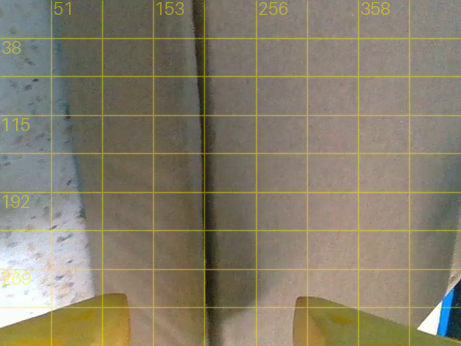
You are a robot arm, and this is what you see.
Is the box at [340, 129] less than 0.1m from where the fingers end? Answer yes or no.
yes
